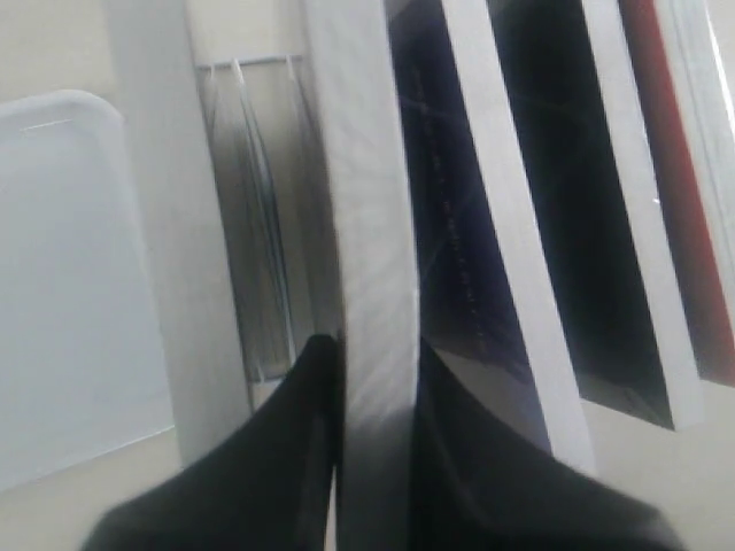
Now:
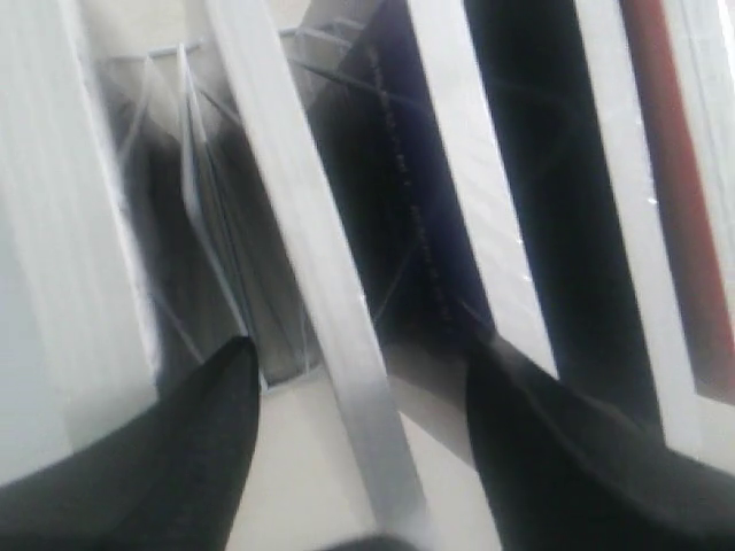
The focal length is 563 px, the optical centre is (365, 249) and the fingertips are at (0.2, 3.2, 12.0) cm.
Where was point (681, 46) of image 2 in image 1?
[679, 74]
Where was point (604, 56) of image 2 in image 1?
[613, 78]
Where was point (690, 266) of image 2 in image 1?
[691, 261]
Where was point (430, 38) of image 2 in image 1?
[465, 62]
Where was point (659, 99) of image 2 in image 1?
[661, 117]
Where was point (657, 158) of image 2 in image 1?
[660, 166]
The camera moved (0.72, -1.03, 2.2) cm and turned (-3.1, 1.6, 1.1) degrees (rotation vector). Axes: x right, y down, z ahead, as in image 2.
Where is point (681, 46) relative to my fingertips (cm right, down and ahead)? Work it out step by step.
Same point in image 1: (679, 74)
Lens distortion: small
With the camera's turn undone = (679, 74) rotated by (3.1, -1.6, -1.1) degrees = (661, 37)
Parallax in x = 661 − 681 = -20 px
Pixels from centre = 661 − 365 = 296 px
Depth = (focal length × move right − pixels from centre × move ahead) / parallax = (563 × 0.72 − 296 × 2.2) / (-20) = (405.36 − 651.2) / (-20) = -245.84 / (-20) = 12.3 cm
Right of the camera = (x − centre x) × depth / focal length = (681 − 365) × 12.3 / 563 = 6.9 cm
Down from the camera = (y − centre y) × depth / focal length = (46 − 249) × 12.3 / 563 = -4.4 cm
From the fingertips = (right, down, depth) − fingertips = (6.9, -4.4, 12.3) − (0.2, 3.2, 12.0) = (6.7, -7.6, 0.3) cm
Between the fingers? no
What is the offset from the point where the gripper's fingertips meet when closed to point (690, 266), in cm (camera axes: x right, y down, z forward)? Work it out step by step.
Same point in image 1: (691, 261)
Lens distortion: small
With the camera's turn undone = (691, 261) rotated by (3.1, -1.6, -1.1) degrees = (670, 225)
Parallax in y = 225 − 266 = -41 px
Pixels from centre = 225 − 249 = -24 px
Depth = (focal length × move down − pixels from centre × move ahead) / parallax = (563 × (-1.03) − (-24) × 2.2) / (-41) = (-579.89 − (-52.8)) / (-41) = -527.09 / (-41) = 12.9 cm
Right of the camera = (x − centre x) × depth / focal length = (690 − 365) × 12.9 / 563 = 7.4 cm
Down from the camera = (y − centre y) × depth / focal length = (266 − 249) × 12.9 / 563 = 0.4 cm
From the fingertips = (right, down, depth) − fingertips = (7.4, 0.4, 12.9) − (0.2, 3.2, 12.0) = (7.2, -2.8, 0.9) cm
Between the fingers? no
